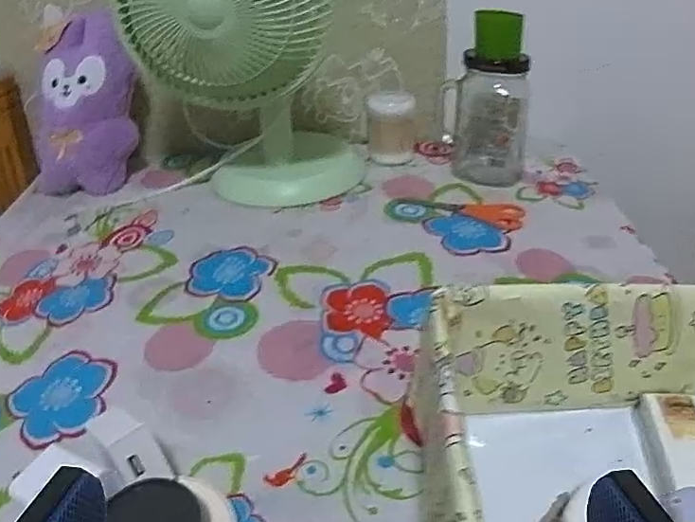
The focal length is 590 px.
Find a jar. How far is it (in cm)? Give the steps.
Position in the image: (388, 110)
Opposite edges: (391, 90), (391, 164)
Span in pixels = 164 - 90 = 74 px
Real span ≈ 8.7 cm
Distance from the camera = focal length · real span / span in pixels = 590 · 8.7 / 74 = 69.4 cm
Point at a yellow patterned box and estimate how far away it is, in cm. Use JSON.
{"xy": [536, 349], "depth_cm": 30.4}
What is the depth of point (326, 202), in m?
0.595
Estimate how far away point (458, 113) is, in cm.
58.9
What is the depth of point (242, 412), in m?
0.362
